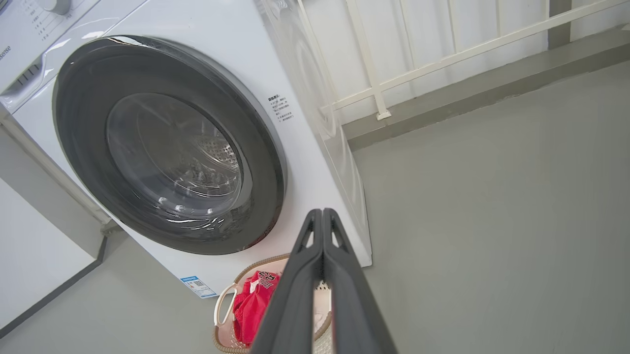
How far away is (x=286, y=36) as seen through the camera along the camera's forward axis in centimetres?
47.6

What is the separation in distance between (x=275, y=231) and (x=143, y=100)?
0.39 meters

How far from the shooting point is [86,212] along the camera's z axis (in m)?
1.79

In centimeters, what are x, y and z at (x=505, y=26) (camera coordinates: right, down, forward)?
(91.0, -81.7, 109.6)

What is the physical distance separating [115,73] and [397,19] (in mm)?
1242

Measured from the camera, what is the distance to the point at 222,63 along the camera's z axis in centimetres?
39.6

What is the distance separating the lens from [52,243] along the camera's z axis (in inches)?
58.56

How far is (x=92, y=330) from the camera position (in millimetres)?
1020

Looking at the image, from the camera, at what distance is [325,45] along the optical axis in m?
1.24

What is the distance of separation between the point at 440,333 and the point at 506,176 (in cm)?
54.6

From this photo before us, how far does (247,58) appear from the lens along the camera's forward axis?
38.7 cm

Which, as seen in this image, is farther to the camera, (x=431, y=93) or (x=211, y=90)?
(x=431, y=93)

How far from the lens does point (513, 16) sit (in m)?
1.08

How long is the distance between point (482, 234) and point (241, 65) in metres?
0.67

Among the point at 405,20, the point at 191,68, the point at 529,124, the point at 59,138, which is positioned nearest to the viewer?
the point at 191,68

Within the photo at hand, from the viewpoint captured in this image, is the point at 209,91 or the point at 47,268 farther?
the point at 47,268

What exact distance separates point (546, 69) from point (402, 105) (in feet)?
2.06

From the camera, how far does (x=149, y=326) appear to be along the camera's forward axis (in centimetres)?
87.3

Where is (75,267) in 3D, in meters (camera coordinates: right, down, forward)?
(-1.620, 0.472, 1.570)

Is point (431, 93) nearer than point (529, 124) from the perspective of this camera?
No

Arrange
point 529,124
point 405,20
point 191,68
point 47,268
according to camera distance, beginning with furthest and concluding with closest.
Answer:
1. point 47,268
2. point 405,20
3. point 529,124
4. point 191,68

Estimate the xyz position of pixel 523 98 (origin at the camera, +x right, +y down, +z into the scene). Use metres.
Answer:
(0.923, -0.438, 1.032)

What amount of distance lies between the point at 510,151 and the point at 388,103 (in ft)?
2.52
